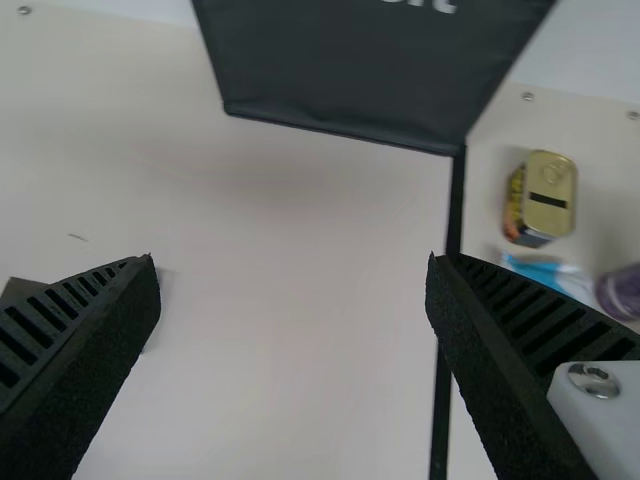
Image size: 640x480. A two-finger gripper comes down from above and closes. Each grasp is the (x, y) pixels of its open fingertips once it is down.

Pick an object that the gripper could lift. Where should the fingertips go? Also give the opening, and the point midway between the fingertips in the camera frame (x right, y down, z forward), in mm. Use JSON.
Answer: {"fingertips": [[495, 211], [570, 236]], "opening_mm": 86, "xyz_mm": [237, -18, 437]}

